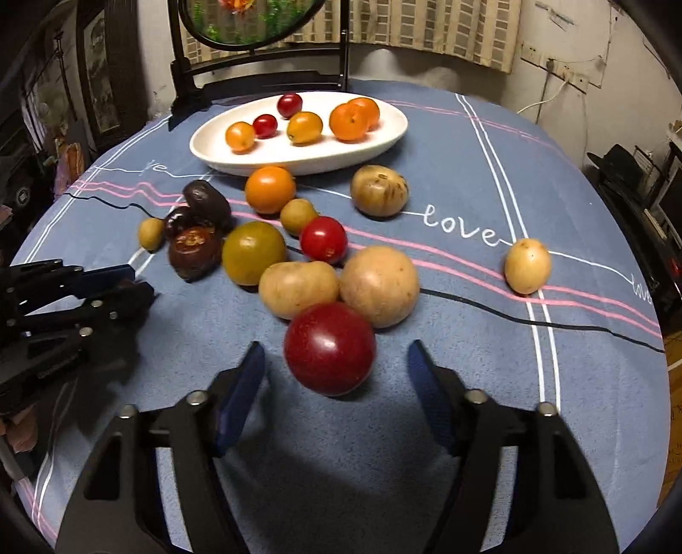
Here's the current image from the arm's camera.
So is the plate at 384,141 further from the camera than 46 centimeters, would you say? True or false?
=> false
How far do you reckon the point at 284,96 is from the plate at 384,141?
=> 20.6 centimeters
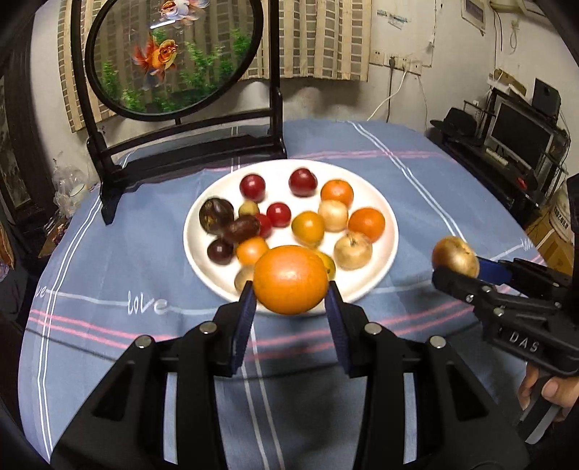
So is the tan fruit at 455,256 further from the camera than 7 centimeters, would you say? True or false?
=> true
How far do you reckon the white plate at 387,212 is from the point at 189,396?
=> 27.4 centimeters
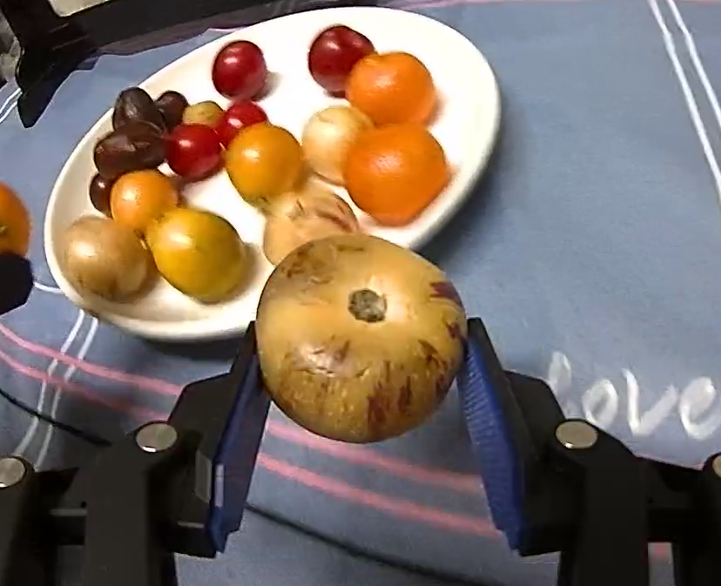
So is the plate at 468,76 further from the camera than 43 centimeters, would you say? True or false?
=> false
How far do you reckon the plate at 468,76 is from the point at 160,46?
=> 33.5 centimeters
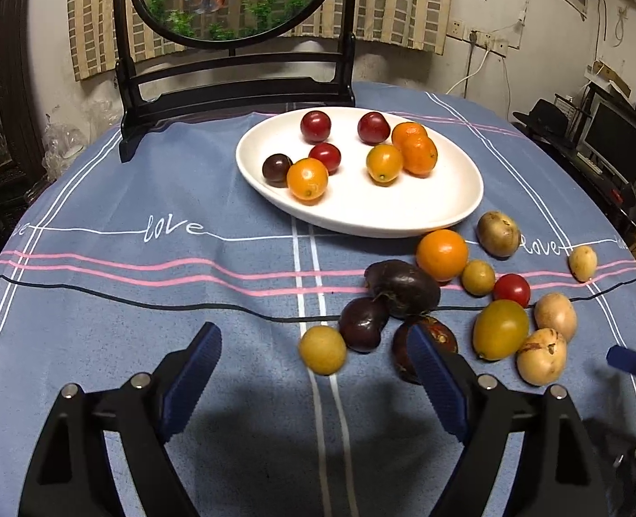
So is the white oval plate at 448,199 further from the camera than 20 centimeters, would you say? True or false?
=> true
How far do you reckon the red tomato at 511,290 is from the yellow-green fruit at 501,330?
=> 4.6 centimeters
